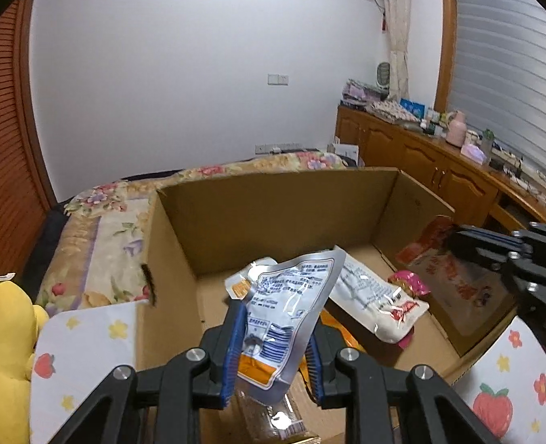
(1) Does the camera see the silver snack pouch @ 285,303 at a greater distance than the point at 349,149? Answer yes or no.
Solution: no
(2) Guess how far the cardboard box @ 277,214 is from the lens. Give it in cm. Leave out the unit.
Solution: 27.9
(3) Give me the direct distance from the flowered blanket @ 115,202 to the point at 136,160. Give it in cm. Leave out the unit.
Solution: 94.6
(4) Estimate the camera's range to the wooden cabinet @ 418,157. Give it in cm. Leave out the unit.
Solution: 134.4
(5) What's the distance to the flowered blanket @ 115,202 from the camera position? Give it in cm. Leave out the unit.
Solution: 90.2
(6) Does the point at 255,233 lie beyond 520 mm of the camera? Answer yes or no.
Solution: no
